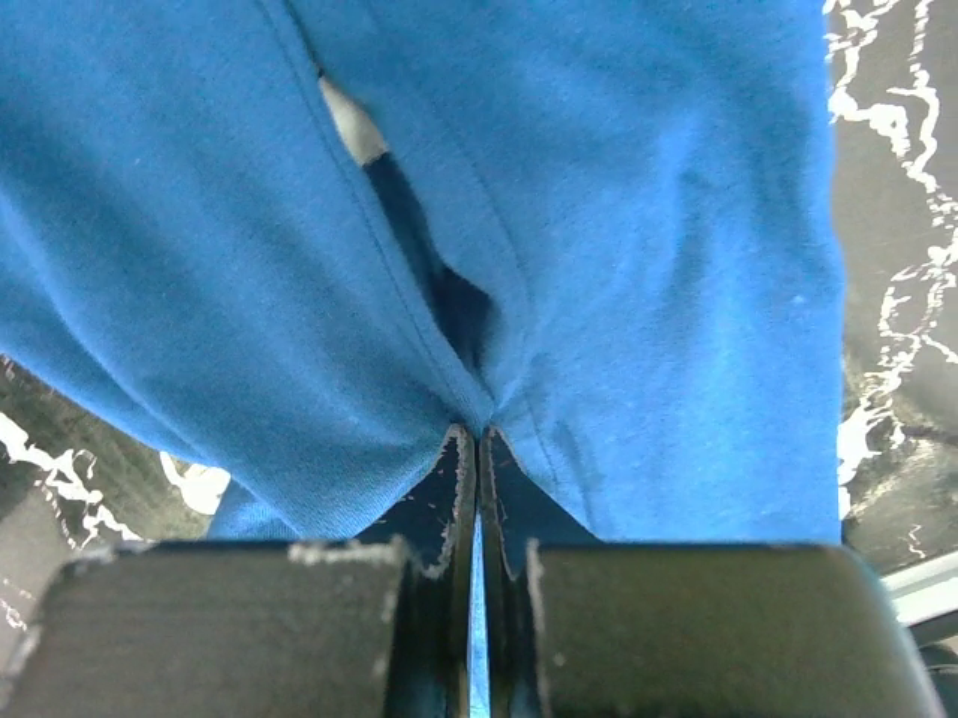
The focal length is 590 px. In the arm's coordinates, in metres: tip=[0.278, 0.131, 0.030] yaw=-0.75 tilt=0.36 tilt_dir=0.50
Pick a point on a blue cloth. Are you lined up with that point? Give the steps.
Blue cloth: pixel (609, 283)
Going straight down, the gripper lands at: (477, 435)
Gap right in the picture ≈ 0.032 m
Gap up in the picture ≈ 0.039 m
Picture right, in the arm's axes = (cos(yaw), sin(yaw)) = (cos(-0.75), sin(-0.75)) = (0.732, -0.682)
Picture up, in the arm's axes = (-sin(yaw), cos(yaw)) = (0.682, 0.732)
Move = gap right × picture right + gap up × picture up = 0.032 × (0.732, -0.682) + 0.039 × (0.682, 0.732) = (0.050, 0.007) m
Goal = tip + move = (0.278, 0.131) + (0.050, 0.007) = (0.328, 0.138) m
Distance to move = √(0.050² + 0.007²) = 0.050 m
Lined up (within 0.02 m)? 0.050 ≥ 0.02, so no
